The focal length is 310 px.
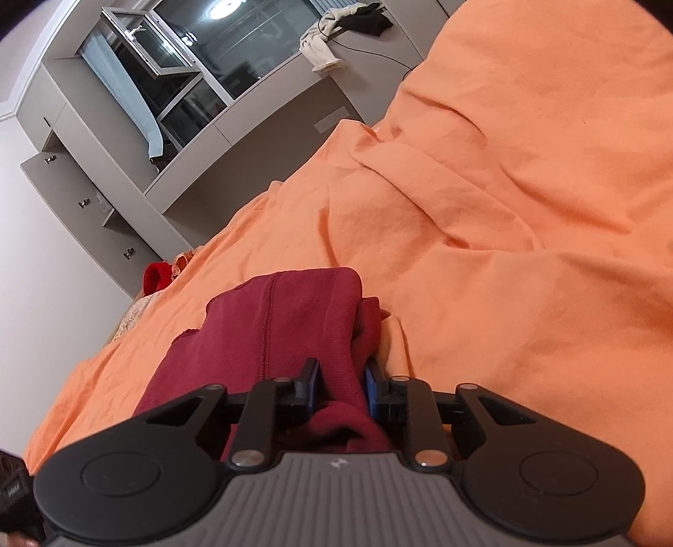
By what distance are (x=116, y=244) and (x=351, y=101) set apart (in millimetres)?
1907

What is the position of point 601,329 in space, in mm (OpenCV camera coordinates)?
(107, 14, 95)

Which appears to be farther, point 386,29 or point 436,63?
point 386,29

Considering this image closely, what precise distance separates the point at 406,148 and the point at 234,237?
0.42 metres

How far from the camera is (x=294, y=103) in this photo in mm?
1816

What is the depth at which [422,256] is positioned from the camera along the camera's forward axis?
0.653 feet

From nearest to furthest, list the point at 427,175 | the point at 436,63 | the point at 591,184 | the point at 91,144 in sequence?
the point at 591,184 → the point at 427,175 → the point at 436,63 → the point at 91,144

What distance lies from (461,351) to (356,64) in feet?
5.39

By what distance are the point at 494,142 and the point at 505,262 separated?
0.10 metres

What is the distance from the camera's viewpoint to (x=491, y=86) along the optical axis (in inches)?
7.63

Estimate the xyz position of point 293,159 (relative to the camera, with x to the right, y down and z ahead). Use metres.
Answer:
(-0.334, -0.966, 2.066)

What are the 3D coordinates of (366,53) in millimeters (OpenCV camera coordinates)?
(132, -1215, 1223)

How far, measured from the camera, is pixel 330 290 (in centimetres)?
16.4

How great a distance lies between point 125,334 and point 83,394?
21.5cm

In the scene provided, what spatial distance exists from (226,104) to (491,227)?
2427mm

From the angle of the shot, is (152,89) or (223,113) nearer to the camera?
(223,113)

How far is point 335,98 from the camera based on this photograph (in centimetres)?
180.9

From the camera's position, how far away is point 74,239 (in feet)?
5.17

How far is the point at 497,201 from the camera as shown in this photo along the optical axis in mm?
171

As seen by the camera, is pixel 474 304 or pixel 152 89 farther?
pixel 152 89

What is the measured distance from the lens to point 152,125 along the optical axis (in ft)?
5.50

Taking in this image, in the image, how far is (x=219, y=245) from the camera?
23.24 inches

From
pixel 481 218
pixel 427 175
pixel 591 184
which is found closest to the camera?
pixel 591 184
